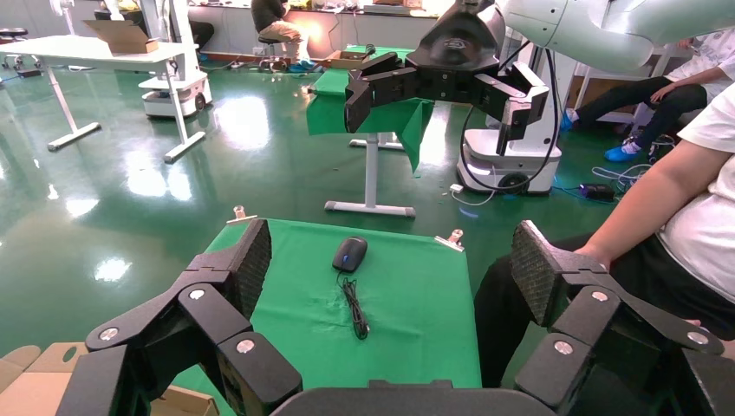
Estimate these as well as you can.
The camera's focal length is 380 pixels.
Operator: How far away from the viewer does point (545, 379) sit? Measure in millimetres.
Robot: around 76 millimetres
